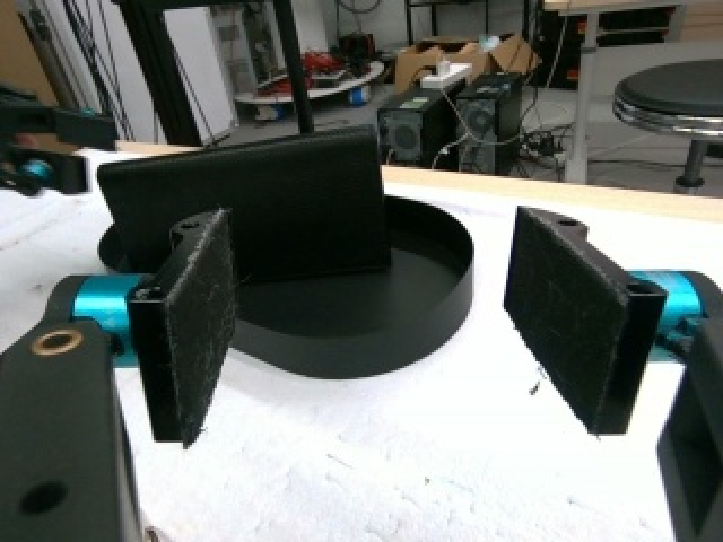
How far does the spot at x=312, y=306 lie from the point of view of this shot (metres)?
Looking through the camera, the spot at x=312, y=306 is about 0.3 metres away.
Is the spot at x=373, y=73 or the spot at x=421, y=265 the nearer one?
The nearer to the camera, of the spot at x=373, y=73 and the spot at x=421, y=265, is the spot at x=421, y=265.
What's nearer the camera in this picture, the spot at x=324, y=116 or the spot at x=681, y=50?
Of the spot at x=324, y=116 and the spot at x=681, y=50, the one in front from the camera's view is the spot at x=681, y=50.
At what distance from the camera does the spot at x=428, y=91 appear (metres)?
Looking through the camera, the spot at x=428, y=91 is about 1.7 metres away.
